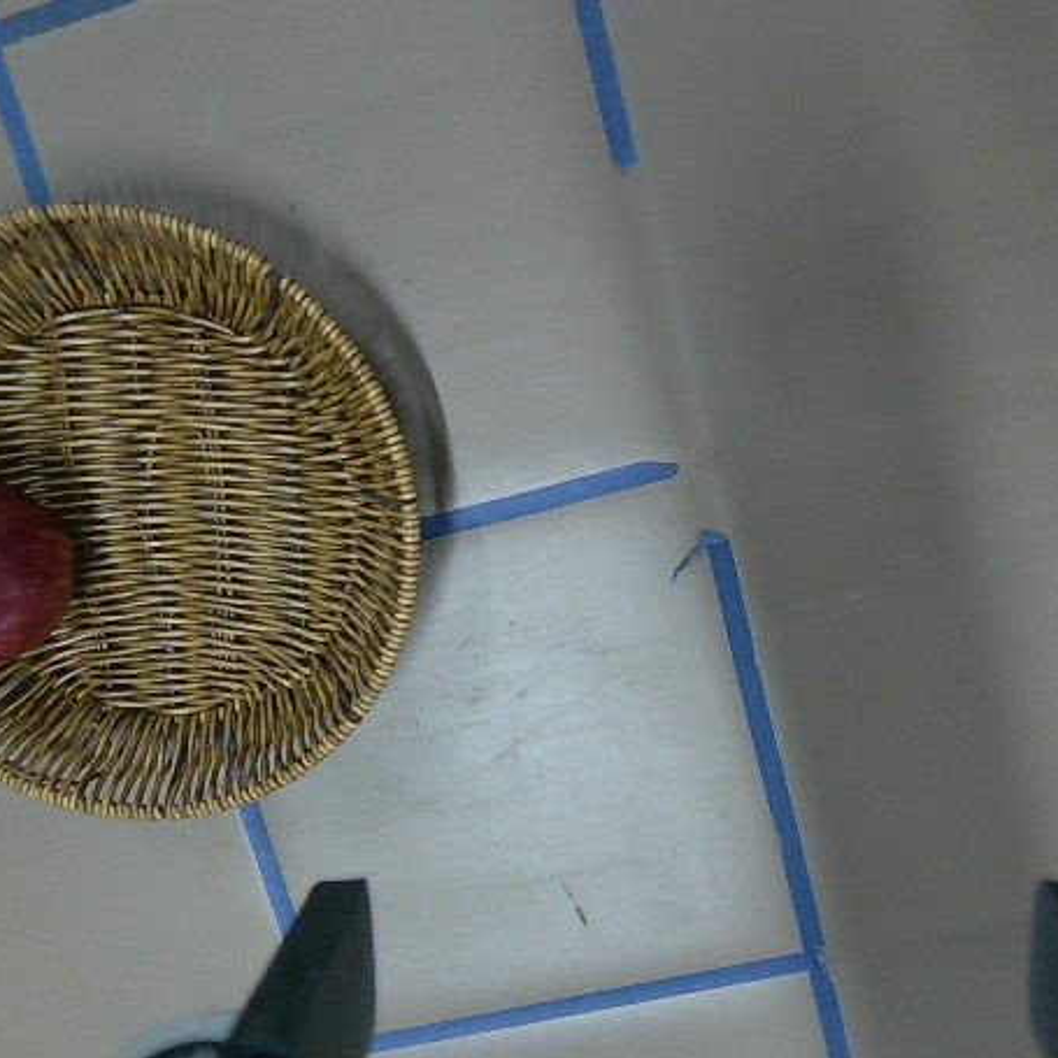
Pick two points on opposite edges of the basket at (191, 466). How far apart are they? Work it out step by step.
True size ≈ 25.3 cm
Edges: (130, 208), (130, 817)
Apparent size = 817 - 208 = 609 px
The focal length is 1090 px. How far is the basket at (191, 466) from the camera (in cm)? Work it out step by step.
Distance = focal length · true size / apparent size = 1090 · 25.3 / 609 = 45.3 cm
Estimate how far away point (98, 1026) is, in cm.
53.6
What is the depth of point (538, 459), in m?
0.46
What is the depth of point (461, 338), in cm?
45.0
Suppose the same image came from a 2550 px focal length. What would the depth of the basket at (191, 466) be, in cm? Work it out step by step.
Distance = focal length · true size / apparent size = 2550 · 25.3 / 609 = 105.9 cm
